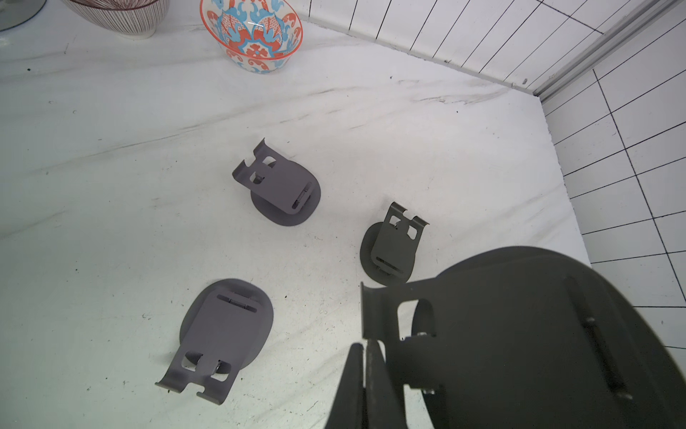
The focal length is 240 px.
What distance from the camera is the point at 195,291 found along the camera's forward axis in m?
0.249

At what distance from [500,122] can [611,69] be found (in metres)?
0.243

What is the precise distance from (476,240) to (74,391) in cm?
48.6

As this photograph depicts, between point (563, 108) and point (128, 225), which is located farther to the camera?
point (563, 108)

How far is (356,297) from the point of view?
303 millimetres

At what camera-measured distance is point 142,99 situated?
28.4 cm

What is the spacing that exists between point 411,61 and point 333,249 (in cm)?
37.7

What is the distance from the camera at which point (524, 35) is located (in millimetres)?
474

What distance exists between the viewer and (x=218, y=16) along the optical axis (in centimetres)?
30.8

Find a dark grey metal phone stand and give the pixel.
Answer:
[520, 334]

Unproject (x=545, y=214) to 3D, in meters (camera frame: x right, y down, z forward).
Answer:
(0.372, -0.002, 0.473)

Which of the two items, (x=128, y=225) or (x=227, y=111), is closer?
(x=128, y=225)

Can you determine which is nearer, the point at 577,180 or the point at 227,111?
the point at 227,111

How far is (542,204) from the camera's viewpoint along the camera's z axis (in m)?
0.479

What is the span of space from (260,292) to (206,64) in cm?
29.2

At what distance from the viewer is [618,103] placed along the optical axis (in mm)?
482

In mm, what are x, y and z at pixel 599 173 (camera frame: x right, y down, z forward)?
(509, -83, 502)

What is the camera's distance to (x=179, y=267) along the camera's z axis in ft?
0.818
